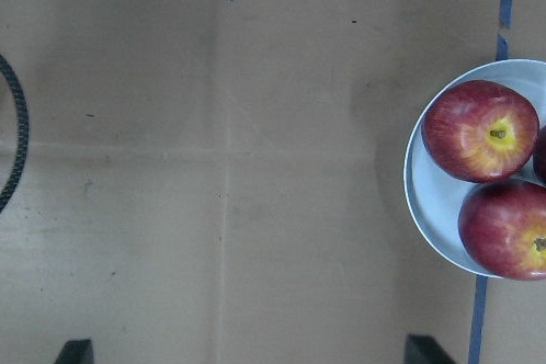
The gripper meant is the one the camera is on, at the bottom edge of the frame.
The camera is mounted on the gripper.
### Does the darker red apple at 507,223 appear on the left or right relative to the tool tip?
right

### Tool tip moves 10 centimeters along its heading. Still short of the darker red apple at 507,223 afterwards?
Yes.

